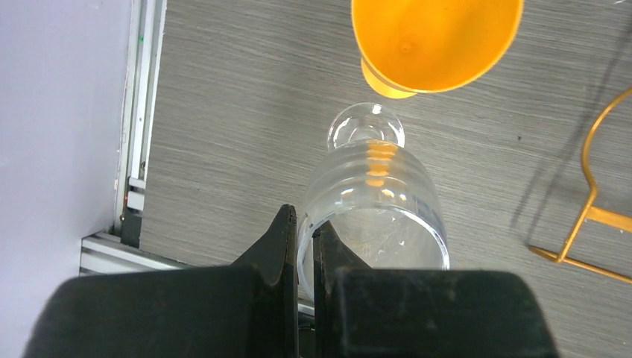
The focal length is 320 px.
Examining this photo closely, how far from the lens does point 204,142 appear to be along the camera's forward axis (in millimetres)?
361

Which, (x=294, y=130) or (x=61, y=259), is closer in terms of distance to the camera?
(x=294, y=130)

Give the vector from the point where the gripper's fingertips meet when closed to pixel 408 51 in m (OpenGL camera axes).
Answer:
(0.074, 0.116, -0.095)

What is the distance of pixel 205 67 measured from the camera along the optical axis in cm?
34.4

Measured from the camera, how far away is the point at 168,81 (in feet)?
1.159

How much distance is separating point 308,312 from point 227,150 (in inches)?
8.45

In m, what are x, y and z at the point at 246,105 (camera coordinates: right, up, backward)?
(-0.075, 0.080, -0.346)

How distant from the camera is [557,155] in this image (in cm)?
31.1

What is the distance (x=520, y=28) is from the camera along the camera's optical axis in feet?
0.967

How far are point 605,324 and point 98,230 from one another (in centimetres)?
61.3

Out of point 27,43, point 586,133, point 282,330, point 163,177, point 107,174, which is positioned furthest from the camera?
point 107,174

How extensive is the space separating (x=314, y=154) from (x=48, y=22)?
276 mm

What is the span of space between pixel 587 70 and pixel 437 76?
208 millimetres

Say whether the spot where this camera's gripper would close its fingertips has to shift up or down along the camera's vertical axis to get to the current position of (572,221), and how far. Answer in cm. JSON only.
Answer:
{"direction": "down", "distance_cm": 2.4}

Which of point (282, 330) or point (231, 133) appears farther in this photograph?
point (231, 133)

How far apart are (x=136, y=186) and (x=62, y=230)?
0.305 ft

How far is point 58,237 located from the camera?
14.68 inches

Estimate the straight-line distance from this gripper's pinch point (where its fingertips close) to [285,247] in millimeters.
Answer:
53

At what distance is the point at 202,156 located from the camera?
0.365m

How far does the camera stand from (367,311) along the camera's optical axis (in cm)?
3.6

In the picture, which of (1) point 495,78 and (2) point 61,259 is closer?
(1) point 495,78

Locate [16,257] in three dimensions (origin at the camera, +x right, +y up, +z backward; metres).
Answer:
(-0.308, -0.080, -0.328)

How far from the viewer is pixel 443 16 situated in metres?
0.224

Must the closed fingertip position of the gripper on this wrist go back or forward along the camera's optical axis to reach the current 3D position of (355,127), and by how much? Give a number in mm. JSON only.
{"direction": "forward", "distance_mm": 147}

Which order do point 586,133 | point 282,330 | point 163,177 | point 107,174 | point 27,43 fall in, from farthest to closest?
point 107,174 → point 163,177 → point 586,133 → point 27,43 → point 282,330

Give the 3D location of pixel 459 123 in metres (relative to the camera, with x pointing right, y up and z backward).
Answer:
(0.142, 0.056, -0.319)

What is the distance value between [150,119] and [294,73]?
0.186 meters
